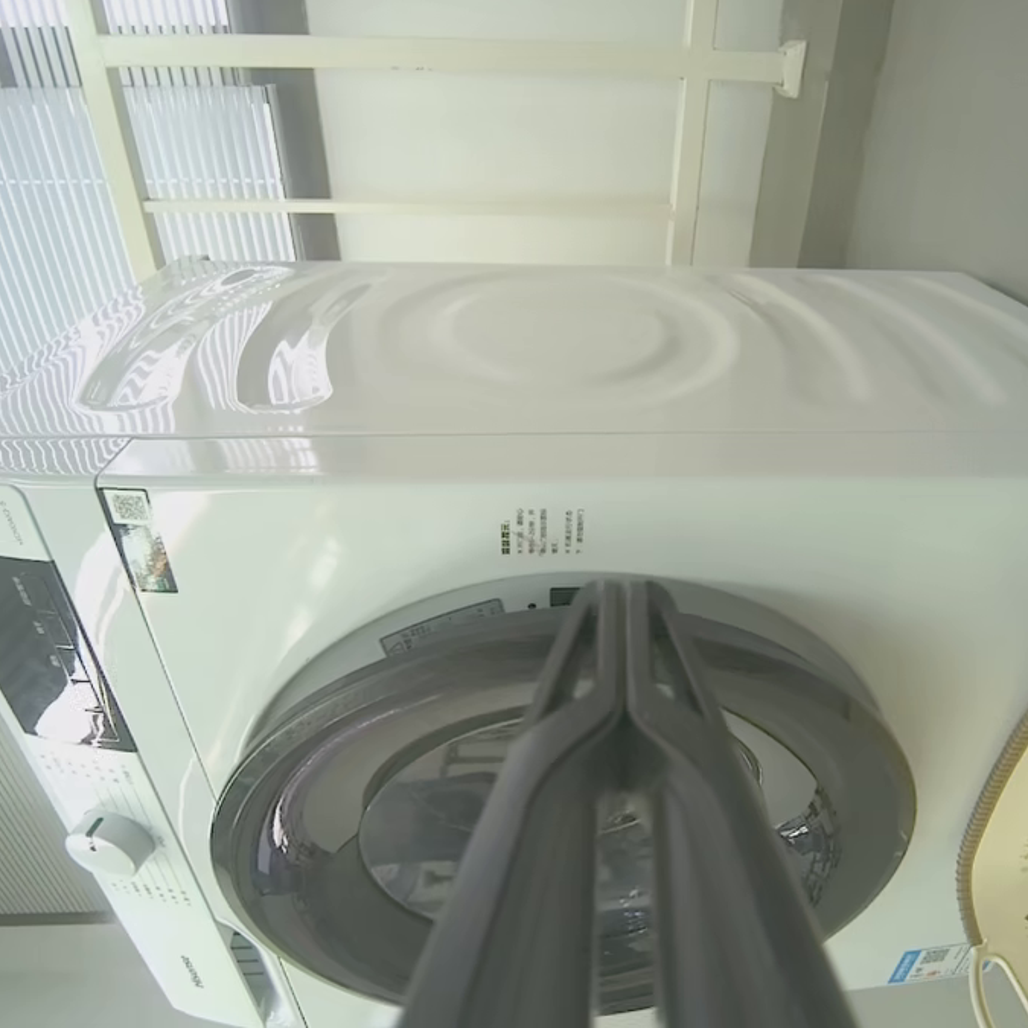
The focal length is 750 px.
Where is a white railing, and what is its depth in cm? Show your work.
Position in the image: (689, 63)
Opposite edges: (87, 105), (707, 105)
Apparent size = 707 − 87 = 620 px
Real size ≈ 92.6 cm
Distance from the camera = focal length × real size / apparent size = 750 × 92.6 / 620 = 112.0 cm
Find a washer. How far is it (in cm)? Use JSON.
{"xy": [270, 512], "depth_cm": 39.4}
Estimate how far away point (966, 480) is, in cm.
42.1
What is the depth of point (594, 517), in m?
0.414
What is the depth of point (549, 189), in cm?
127.2
